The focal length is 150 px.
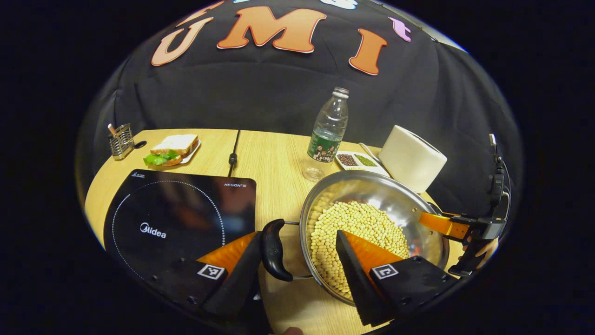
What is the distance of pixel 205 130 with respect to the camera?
43.3 cm

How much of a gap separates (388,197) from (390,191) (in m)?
0.015

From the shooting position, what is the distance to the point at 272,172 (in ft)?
1.057

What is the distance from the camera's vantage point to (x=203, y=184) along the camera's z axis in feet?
0.631

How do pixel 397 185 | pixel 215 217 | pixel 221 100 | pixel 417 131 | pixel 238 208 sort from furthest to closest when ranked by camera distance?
pixel 417 131 > pixel 221 100 > pixel 397 185 > pixel 238 208 > pixel 215 217

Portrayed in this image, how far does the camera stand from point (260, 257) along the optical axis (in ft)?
0.367

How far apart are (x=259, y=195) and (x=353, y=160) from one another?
0.925ft

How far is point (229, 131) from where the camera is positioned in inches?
17.95

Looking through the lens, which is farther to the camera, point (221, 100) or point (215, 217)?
point (221, 100)

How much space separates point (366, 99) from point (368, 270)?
26.46 inches

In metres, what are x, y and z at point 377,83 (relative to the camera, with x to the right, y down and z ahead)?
(0.349, -0.429, 0.473)

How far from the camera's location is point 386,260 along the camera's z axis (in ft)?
0.243

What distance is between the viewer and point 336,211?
0.753 feet

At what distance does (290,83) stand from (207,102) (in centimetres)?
32.6

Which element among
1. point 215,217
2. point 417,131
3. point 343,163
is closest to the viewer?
point 215,217

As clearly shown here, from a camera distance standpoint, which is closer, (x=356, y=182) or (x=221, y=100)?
(x=356, y=182)

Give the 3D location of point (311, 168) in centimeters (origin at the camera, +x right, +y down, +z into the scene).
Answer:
(2.8, -0.3, 30.0)

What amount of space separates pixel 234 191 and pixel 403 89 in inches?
32.63

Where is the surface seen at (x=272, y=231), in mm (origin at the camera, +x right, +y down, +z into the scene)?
(-25, 70, 135)

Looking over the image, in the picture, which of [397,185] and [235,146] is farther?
[235,146]

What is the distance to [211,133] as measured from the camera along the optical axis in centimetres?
42.6

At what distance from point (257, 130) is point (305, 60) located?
367 millimetres

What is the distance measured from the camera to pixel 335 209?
9.18 inches
